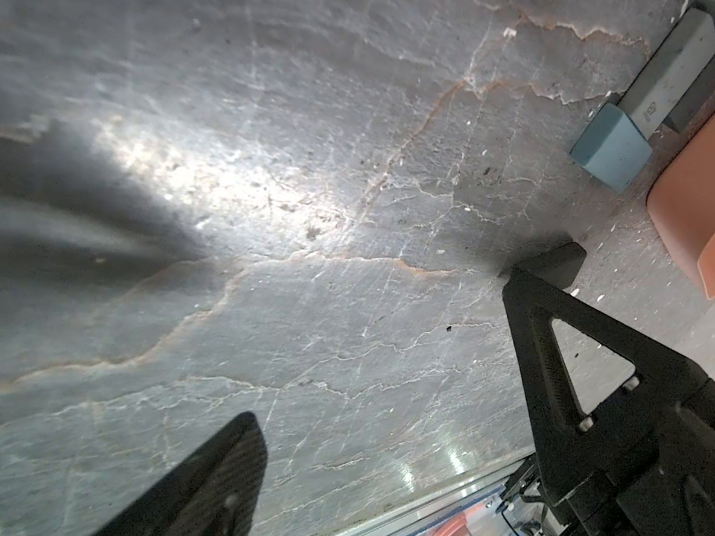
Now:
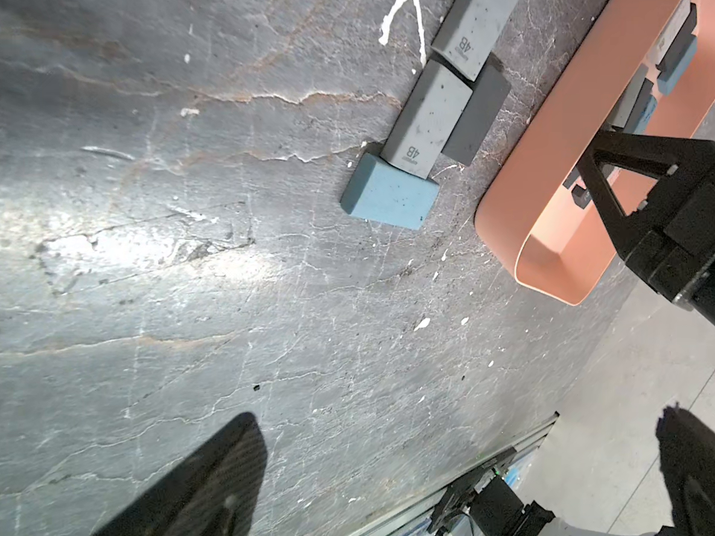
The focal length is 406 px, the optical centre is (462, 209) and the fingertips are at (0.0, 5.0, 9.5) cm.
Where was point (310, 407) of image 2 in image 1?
[473, 357]
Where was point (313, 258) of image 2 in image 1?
[530, 208]
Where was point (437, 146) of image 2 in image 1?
[669, 105]
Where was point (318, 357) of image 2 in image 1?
[496, 309]
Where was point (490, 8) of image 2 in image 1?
out of view
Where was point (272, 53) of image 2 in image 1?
out of view
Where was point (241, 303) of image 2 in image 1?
[469, 242]
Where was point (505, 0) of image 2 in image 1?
out of view
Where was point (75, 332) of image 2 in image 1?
[361, 244]
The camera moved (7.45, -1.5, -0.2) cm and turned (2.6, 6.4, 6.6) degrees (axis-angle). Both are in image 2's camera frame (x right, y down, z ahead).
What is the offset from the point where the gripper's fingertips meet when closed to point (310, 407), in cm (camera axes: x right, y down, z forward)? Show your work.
In image 1: (473, 357)
Lens distortion: small
With the camera's turn undone = (473, 357) rotated by (-2.6, -6.4, -6.6) degrees = (446, 379)
Parallax in x = 446 - 310 = 136 px
Pixels from centre = 446 - 462 = -16 px
Depth = (focal length * move right - pixels from centre * move ahead) / parallax = (406 * 7.45 - (-16) * (-0.2)) / 136 = (3024.7 - 3.2) / 136 = 3021.5 / 136 = 22.2 cm
Right of the camera: about -8.4 cm
Down from the camera: about 10.2 cm
From the fingertips = (right, down, depth) - fingertips = (-8.4, 10.2, 22.2) - (0.0, 5.0, 9.5) = (-8.4, 5.2, 12.7) cm
Between the fingers? no
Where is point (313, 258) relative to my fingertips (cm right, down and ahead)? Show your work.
In image 1: (530, 208)
Lens distortion: small
With the camera's turn undone = (530, 208) rotated by (-2.6, -6.4, -6.6) degrees = (485, 221)
Parallax in x = 485 - 313 = 172 px
Pixels from centre = 485 - 462 = 23 px
Depth = (focal length * move right - pixels from centre * move ahead) / parallax = (406 * 7.45 - 23 * (-0.2)) / 172 = (3024.7 - (-4.6)) / 172 = 3029.3 / 172 = 17.6 cm
Right of the camera = (x - centre x) * depth / focal length = (313 - 462) * 17.6 / 406 = -6.5 cm
Down from the camera = (y - centre y) * depth / focal length = (258 - 209) * 17.6 / 406 = 2.1 cm
From the fingertips = (right, down, depth) - fingertips = (-6.5, 2.1, 17.6) - (0.0, 5.0, 9.5) = (-6.5, -2.9, 8.1) cm
Between the fingers? no
